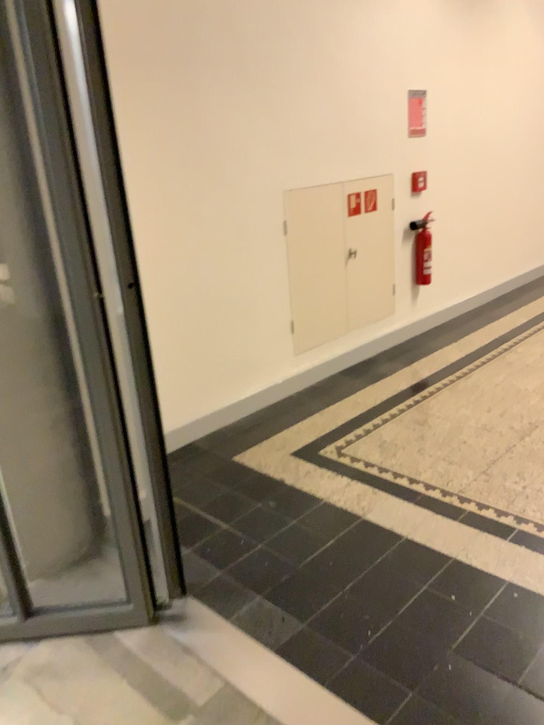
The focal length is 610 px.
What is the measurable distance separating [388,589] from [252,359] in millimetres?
1752

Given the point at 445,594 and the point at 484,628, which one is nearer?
the point at 484,628

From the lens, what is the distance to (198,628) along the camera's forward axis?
1951 millimetres

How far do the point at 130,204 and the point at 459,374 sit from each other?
228 centimetres

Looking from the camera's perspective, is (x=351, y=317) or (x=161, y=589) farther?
(x=351, y=317)

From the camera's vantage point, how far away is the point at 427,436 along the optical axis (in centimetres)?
311

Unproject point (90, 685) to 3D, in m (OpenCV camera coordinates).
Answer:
(-0.52, 0.96, 1.77)

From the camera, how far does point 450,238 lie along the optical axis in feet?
16.1

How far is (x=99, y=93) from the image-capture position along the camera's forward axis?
2152 millimetres

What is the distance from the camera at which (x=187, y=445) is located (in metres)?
3.21

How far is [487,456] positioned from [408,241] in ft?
7.04

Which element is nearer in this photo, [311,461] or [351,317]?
[311,461]

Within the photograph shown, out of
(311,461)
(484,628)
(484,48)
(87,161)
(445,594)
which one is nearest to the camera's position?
(87,161)

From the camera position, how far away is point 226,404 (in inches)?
136

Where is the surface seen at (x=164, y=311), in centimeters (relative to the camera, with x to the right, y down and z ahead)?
(-53, -21, 301)

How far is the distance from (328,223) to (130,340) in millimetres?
2299

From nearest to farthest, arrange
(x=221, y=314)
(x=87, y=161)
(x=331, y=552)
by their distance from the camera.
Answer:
(x=87, y=161) < (x=331, y=552) < (x=221, y=314)

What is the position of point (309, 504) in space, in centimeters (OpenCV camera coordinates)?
(16, 64, 260)

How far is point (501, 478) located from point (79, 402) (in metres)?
1.82

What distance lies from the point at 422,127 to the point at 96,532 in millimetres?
3573

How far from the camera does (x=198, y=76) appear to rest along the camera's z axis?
2.94 m

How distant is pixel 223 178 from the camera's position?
3168 mm

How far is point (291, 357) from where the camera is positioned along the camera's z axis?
3.81 metres
